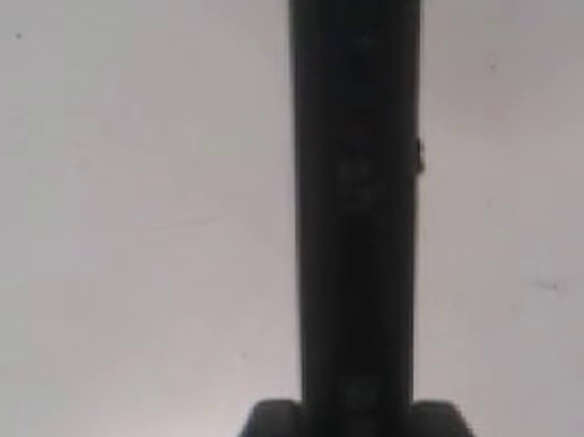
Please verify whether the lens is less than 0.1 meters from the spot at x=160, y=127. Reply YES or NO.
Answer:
NO
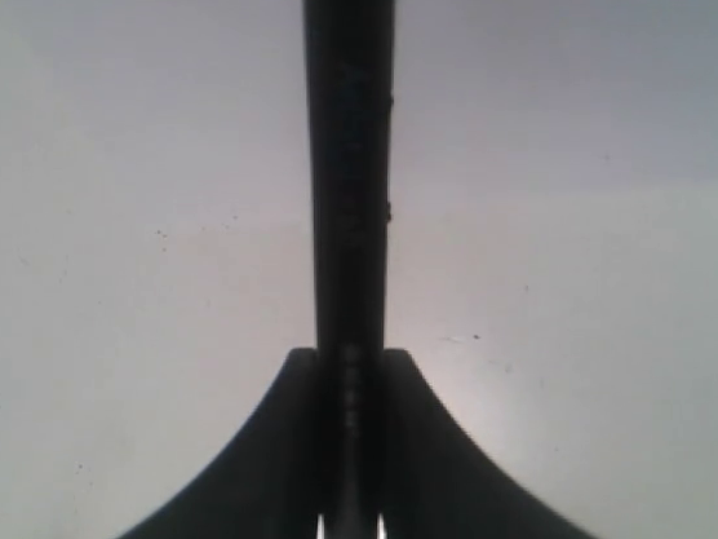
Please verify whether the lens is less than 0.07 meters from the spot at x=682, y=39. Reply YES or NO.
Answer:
NO
